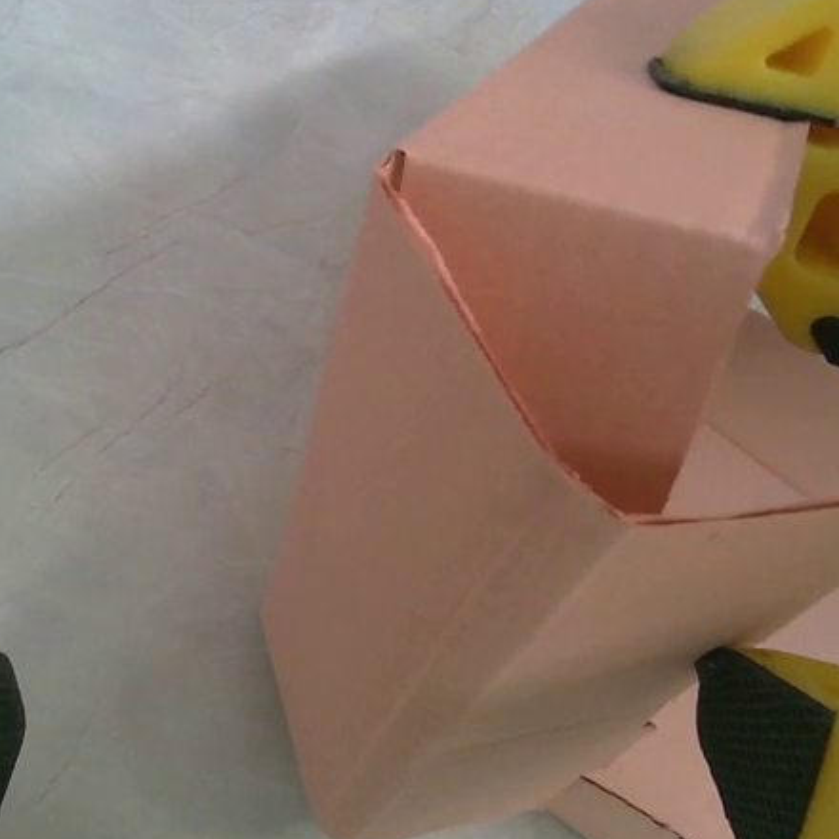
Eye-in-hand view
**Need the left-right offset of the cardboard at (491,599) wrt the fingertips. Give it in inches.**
Right 0.5 in

